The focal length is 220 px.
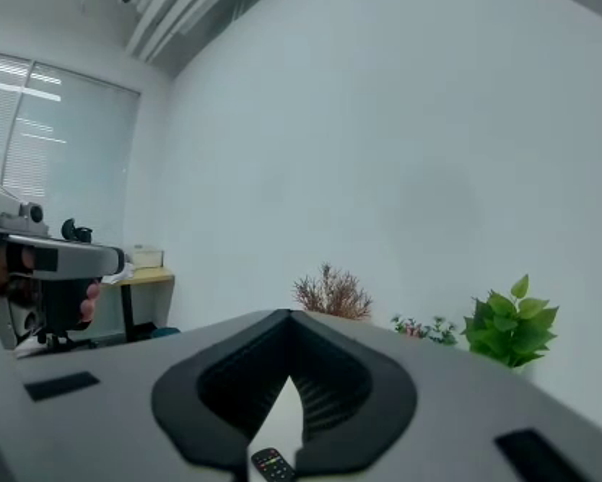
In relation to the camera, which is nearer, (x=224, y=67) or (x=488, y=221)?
(x=488, y=221)

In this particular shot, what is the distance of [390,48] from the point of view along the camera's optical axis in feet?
1.730

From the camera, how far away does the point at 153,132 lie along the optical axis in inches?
64.47

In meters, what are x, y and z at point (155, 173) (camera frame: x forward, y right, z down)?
(1.721, -1.359, -0.590)

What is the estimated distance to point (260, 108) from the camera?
880 mm

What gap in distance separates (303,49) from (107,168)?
183.0 centimetres

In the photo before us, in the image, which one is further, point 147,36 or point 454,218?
point 147,36

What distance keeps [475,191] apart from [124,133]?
2389 mm

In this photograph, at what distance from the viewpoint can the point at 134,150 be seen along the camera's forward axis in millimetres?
1548

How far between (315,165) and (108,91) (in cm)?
207.8

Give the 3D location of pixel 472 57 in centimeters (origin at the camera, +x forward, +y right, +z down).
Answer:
(39.5, 50.4, -49.6)

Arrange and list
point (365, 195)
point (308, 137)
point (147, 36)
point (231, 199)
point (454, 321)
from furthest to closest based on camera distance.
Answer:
1. point (147, 36)
2. point (231, 199)
3. point (308, 137)
4. point (365, 195)
5. point (454, 321)

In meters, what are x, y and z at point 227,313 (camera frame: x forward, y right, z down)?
(1.058, -0.363, 0.373)

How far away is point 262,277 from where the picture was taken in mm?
900

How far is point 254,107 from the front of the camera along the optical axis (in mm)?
904

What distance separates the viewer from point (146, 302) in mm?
1701

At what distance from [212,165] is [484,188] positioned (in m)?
1.198

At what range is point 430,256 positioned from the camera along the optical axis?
0.535 m

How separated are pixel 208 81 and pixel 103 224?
1468mm

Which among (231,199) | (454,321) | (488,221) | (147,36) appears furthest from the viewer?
(147,36)

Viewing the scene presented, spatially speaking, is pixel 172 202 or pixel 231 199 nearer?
pixel 231 199

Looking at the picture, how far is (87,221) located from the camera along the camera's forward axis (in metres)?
1.348

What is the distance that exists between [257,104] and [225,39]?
83.7 cm
